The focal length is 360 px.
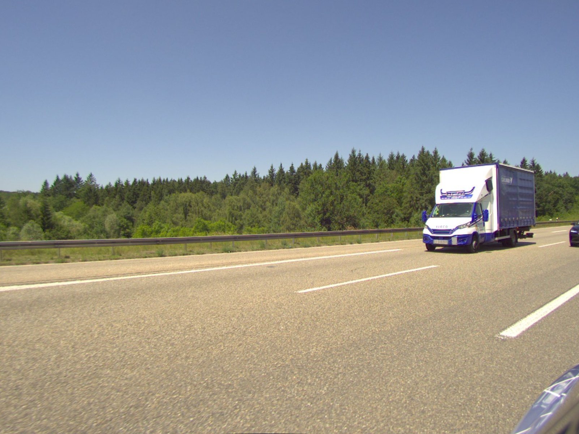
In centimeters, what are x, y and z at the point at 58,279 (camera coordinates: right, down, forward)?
(-540, 140, 808)

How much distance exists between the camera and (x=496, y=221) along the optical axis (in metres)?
16.7

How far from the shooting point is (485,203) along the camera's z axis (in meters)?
16.4

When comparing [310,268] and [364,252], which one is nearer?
[310,268]

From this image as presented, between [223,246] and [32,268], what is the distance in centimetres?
839

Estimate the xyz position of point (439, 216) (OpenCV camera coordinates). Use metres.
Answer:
(6.75, -0.05, 16.67)

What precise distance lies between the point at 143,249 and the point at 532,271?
594 inches

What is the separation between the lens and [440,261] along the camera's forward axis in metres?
12.0

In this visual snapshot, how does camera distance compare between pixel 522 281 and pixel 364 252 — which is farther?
pixel 364 252

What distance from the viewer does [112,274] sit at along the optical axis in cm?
877

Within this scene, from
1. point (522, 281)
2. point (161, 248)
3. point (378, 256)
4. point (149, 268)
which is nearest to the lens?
point (522, 281)

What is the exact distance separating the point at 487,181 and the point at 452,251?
3.52 metres

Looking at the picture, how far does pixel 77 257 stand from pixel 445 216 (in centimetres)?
1580

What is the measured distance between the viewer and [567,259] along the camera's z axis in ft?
42.5

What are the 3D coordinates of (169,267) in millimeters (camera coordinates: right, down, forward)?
(-3477, 1408, 10205)

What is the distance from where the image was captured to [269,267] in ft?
34.4

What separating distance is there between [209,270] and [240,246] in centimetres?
908

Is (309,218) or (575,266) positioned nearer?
(575,266)

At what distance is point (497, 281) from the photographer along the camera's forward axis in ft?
27.5

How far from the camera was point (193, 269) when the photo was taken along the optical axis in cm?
997

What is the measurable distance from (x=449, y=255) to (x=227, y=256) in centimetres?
843

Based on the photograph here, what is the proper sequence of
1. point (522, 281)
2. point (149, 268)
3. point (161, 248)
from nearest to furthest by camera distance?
point (522, 281), point (149, 268), point (161, 248)

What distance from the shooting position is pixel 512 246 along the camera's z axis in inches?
735
